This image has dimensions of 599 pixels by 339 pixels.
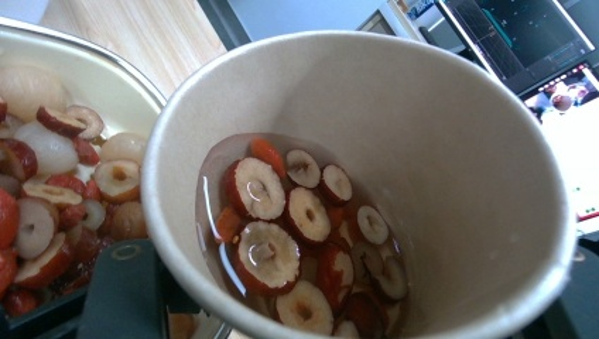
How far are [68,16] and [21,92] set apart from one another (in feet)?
0.80

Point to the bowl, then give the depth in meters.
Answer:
(85, 75), 0.131 meters

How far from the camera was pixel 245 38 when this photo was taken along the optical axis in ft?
5.63

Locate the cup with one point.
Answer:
[437, 141]

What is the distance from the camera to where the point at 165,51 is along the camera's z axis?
358 millimetres

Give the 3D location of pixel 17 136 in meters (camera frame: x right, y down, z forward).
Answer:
(-0.098, -0.011, 0.106)

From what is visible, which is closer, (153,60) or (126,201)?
(126,201)

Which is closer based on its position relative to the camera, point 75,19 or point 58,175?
point 58,175

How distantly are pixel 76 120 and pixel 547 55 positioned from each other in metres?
1.81

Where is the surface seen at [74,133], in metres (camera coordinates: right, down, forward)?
(-0.086, -0.014, 0.116)

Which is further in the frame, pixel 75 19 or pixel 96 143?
pixel 75 19

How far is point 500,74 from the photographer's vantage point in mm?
1500

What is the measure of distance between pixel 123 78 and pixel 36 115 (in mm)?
37

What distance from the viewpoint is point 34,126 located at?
0.358 ft

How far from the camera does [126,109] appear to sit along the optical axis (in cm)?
14.0

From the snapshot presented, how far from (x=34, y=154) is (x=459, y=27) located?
1867 mm

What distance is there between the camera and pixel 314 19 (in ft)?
4.79

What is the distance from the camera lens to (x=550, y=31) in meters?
1.40

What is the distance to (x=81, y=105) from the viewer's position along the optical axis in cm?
13.6
